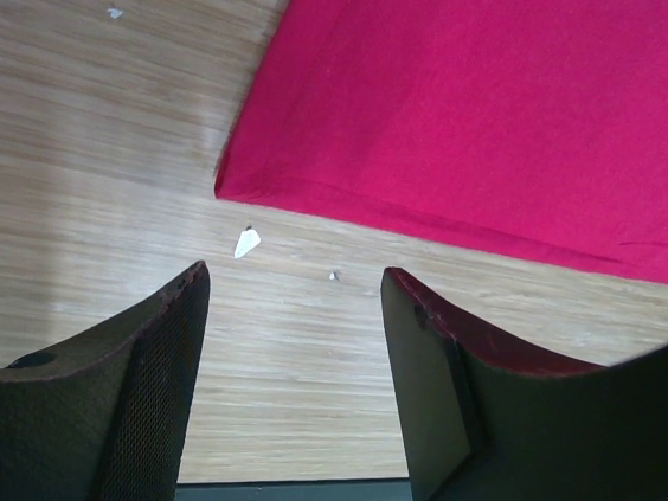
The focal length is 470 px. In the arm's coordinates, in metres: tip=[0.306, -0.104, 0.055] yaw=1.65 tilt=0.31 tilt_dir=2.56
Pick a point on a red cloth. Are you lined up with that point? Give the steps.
Red cloth: pixel (467, 89)
Going straight down, the gripper lands at: (278, 203)
Offset right in the image ~ 0.072 m
Offset up in the image ~ 0.041 m
Image right, in the arm's axes = (cos(yaw), sin(yaw)) = (cos(1.65), sin(1.65)) = (-0.079, 0.997)
Image up, in the arm's axes = (-sin(yaw), cos(yaw)) = (-0.997, -0.079)
Move = offset right * image right + offset up * image up = 0.072 * (-0.079, 0.997) + 0.041 * (-0.997, -0.079) = (-0.047, 0.069) m
Target = tip + move = (0.306, -0.104) + (-0.047, 0.069) = (0.259, -0.035) m
Distance to move = sqrt((-0.047)**2 + 0.069**2) = 0.083 m
Lined up (within 0.02 m)? 0.083 >= 0.02, so no
